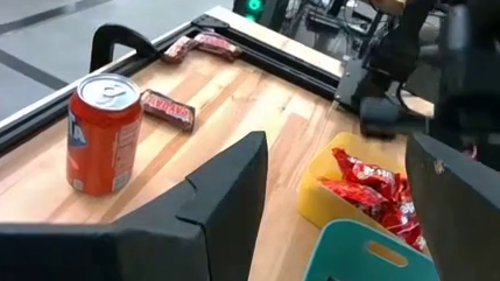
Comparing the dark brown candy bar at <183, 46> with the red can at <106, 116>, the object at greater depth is the dark brown candy bar.
